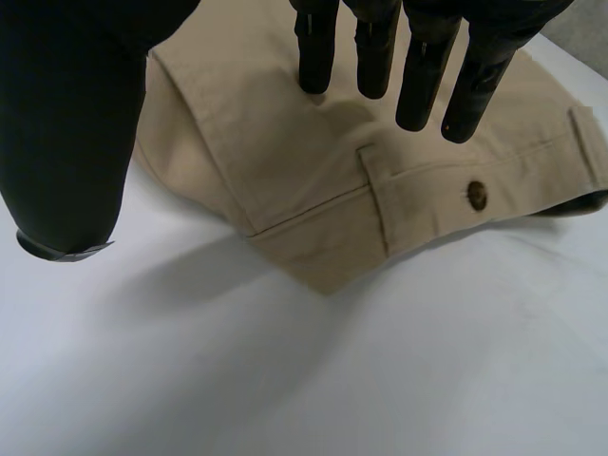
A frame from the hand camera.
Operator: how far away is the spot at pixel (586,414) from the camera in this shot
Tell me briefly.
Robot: Somewhere near 17.9 cm.
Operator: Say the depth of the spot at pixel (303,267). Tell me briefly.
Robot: 17.2 cm, roughly.
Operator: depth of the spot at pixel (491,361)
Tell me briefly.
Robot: About 18.0 cm.
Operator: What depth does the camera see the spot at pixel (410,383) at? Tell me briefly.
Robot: Roughly 15.9 cm from the viewpoint.
